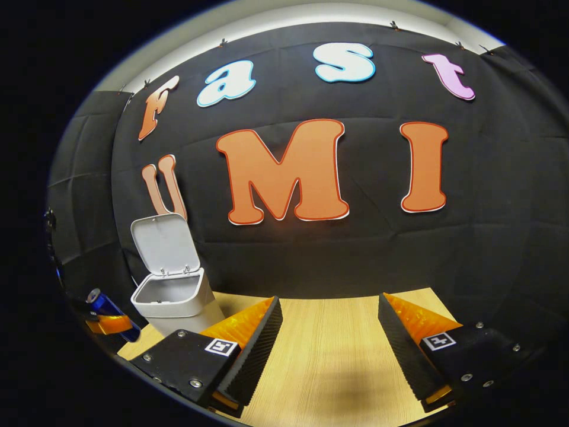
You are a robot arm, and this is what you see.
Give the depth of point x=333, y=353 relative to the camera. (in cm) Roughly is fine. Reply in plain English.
Measured from the camera, point x=333, y=353 is 35 cm away.
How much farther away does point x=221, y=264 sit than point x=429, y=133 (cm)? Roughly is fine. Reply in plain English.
The camera's distance to point x=221, y=264 is greater than its distance to point x=429, y=133 by 24 cm.
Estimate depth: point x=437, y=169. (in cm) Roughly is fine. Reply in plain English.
Along the camera's viewing axis, point x=437, y=169 is 41 cm out.
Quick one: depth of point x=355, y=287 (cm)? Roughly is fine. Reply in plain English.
The camera sees point x=355, y=287 at a depth of 56 cm.
